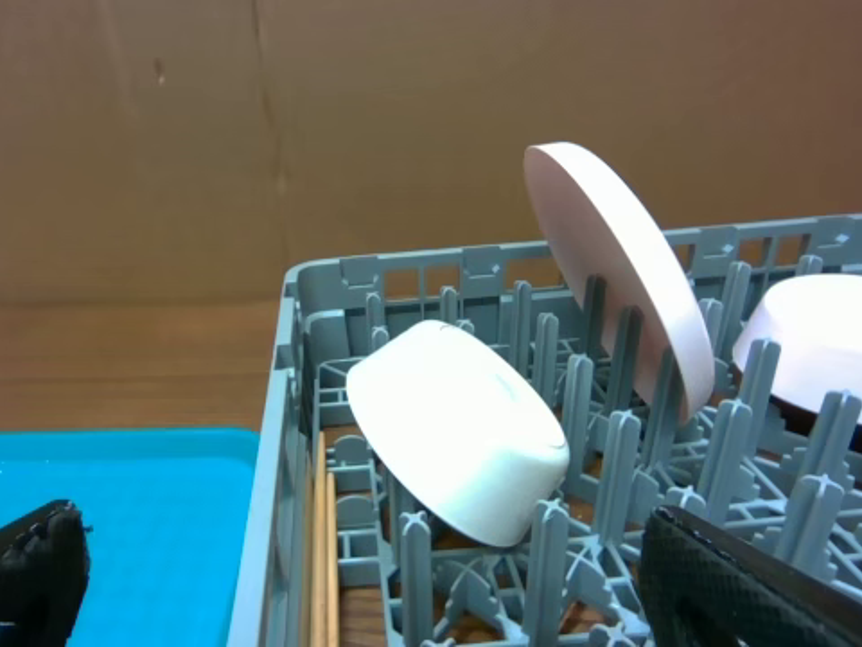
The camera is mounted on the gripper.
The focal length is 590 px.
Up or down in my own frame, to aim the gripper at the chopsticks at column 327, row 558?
down
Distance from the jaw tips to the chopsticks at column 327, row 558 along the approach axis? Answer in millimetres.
140
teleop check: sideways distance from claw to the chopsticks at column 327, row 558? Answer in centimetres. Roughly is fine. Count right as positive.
-2
